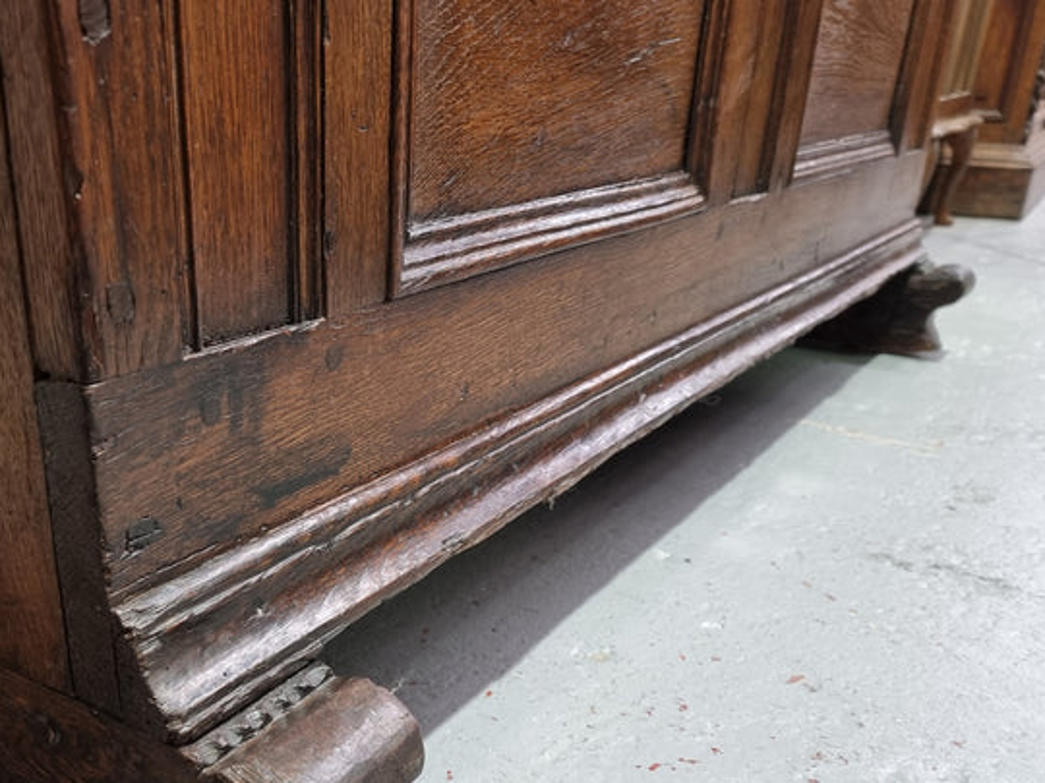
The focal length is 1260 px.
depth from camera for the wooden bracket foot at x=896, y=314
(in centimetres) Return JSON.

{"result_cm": 253}

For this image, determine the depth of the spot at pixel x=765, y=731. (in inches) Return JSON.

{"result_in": 48}

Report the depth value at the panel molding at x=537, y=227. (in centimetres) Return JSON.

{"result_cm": 119}

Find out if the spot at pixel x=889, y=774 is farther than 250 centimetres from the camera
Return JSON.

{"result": false}

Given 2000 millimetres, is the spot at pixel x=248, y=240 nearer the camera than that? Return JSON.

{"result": true}

